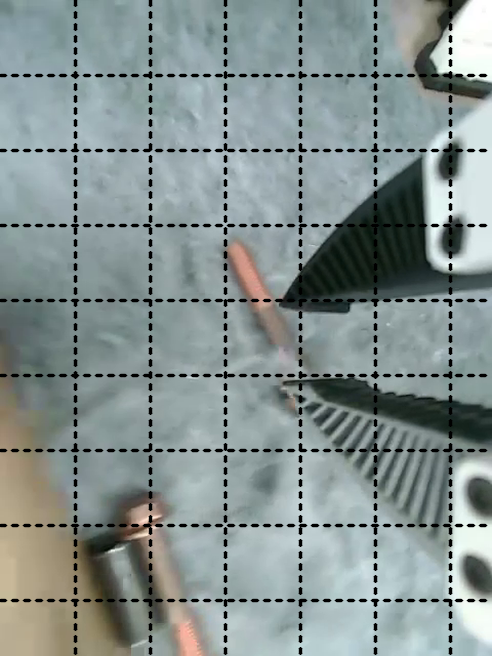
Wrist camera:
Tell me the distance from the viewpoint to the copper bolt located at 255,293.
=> about 7.1 inches
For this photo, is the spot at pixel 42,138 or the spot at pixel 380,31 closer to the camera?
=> the spot at pixel 42,138
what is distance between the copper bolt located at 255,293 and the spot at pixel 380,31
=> about 4.9 inches
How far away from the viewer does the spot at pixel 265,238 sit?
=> about 7.2 inches
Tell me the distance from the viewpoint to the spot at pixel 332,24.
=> about 7.5 inches
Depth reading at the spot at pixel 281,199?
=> about 7.3 inches
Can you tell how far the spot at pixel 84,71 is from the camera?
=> about 6.6 inches
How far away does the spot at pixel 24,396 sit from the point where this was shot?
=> about 6.4 inches
